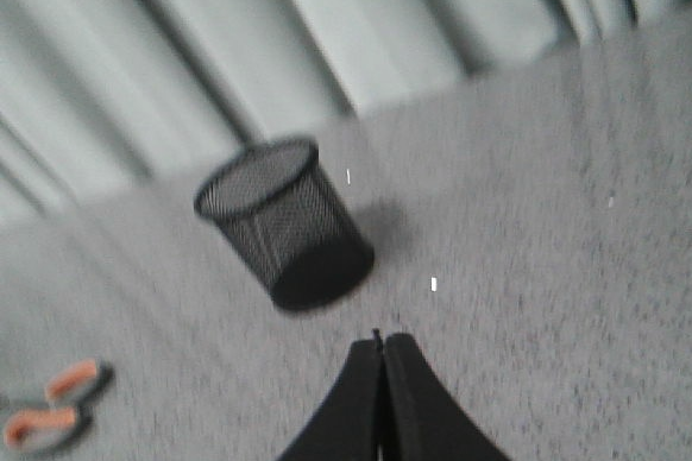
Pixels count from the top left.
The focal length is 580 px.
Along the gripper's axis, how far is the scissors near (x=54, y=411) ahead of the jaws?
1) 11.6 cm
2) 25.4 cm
2
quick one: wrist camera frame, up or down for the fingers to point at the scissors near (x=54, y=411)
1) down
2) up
1
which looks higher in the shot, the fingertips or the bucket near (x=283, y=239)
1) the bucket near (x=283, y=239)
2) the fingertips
1
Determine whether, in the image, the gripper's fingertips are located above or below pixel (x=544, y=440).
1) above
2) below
1
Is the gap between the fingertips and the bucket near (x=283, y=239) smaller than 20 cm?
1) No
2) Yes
1
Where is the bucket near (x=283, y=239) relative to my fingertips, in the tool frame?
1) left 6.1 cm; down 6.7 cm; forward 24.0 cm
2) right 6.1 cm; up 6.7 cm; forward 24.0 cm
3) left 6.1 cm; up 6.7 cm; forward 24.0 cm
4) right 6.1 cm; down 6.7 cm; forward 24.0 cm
1
